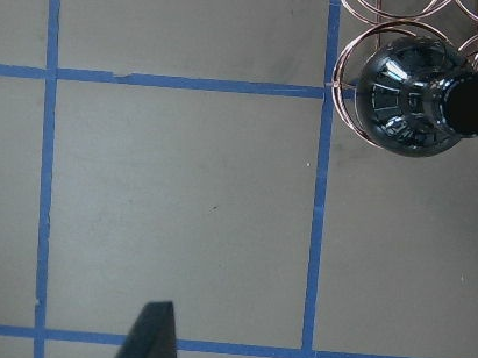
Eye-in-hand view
- Which way should you move, and how far in each direction, so you point directly at the bottle seen at (423, 99)? Tell me briefly.
- That's 1.9 inches right and 2.2 inches up.
- Report the distance the bottle seen at (423, 99) lies ahead of the fingertips along the gripper's heading. Tell me briefly.
- Something like 3.8 inches.
